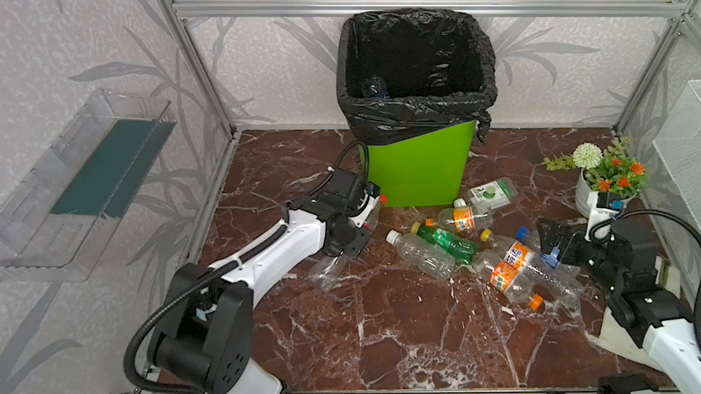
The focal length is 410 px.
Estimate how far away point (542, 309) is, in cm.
89.1
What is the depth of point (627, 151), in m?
1.24
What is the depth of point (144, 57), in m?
0.90
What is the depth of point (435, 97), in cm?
75.8
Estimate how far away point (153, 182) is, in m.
0.94
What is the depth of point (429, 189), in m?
1.03
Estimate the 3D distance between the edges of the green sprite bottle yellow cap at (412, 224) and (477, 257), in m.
0.17
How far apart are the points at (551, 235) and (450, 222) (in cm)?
27.6
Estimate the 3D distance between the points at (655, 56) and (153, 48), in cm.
123.3
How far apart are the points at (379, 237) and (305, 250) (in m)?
0.41
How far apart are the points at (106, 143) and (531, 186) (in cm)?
95.8
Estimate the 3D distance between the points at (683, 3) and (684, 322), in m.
0.76
